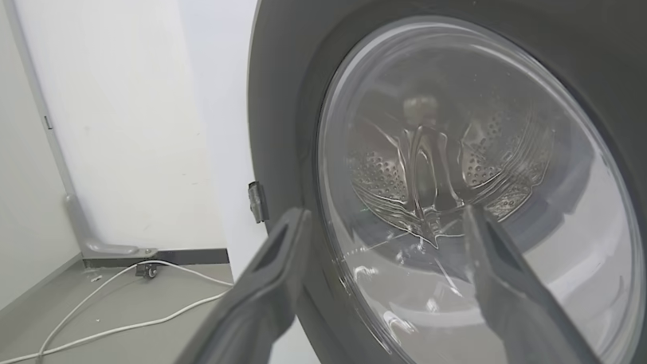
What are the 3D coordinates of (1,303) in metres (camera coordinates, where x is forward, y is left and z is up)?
(1.032, 0.756, -0.288)

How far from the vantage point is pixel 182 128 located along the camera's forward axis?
1125mm

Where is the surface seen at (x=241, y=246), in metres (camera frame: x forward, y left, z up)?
(0.529, 0.104, -0.084)

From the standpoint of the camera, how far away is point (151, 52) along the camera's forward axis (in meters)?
1.064

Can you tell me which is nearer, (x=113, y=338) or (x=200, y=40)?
(x=200, y=40)

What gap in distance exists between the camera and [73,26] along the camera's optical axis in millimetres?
1073

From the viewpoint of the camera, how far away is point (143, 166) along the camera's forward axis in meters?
1.188

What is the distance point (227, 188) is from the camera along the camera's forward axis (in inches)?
19.84

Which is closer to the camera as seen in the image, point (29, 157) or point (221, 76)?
point (221, 76)

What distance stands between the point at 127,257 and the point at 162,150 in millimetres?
351

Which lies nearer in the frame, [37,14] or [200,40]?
[200,40]

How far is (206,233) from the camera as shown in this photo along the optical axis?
124.4cm

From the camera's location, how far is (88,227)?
1.280 meters

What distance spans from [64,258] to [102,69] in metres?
0.540

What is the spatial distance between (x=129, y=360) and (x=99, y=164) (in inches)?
22.01

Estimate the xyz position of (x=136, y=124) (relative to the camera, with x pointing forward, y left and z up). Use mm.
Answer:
(1145, 489, 151)

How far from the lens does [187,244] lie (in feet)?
4.156

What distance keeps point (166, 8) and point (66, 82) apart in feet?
1.141

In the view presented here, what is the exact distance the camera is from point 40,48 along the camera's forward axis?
111.3 cm

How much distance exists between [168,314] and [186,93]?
56.2cm

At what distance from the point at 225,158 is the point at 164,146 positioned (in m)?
0.735
